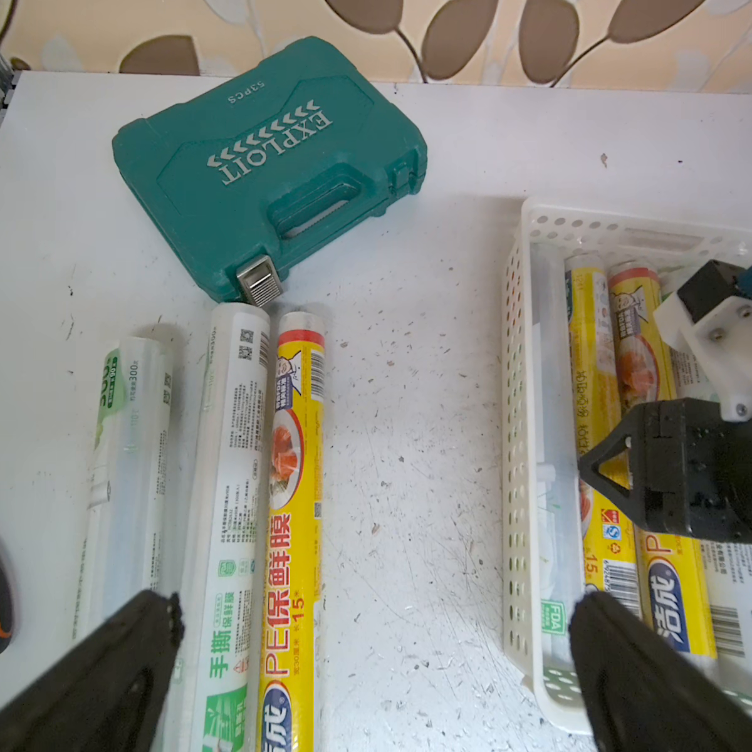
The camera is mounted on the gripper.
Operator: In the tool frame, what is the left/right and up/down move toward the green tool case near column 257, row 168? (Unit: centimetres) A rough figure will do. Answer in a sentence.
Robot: The alignment correction needed for the green tool case near column 257, row 168 in the gripper's own frame is 10cm left and 7cm up.
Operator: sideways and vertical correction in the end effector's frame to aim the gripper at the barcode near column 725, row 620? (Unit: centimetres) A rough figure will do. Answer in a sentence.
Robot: The alignment correction needed for the barcode near column 725, row 620 in the gripper frame is 24cm right and 18cm down.
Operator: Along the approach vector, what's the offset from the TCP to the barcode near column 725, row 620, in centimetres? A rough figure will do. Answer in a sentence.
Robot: The approach-axis offset between the TCP and the barcode near column 725, row 620 is 12cm.
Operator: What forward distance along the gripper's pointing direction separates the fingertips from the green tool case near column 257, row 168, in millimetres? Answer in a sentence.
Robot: Along the gripper's pointing direction, the green tool case near column 257, row 168 lies ahead of the fingertips by 350mm.
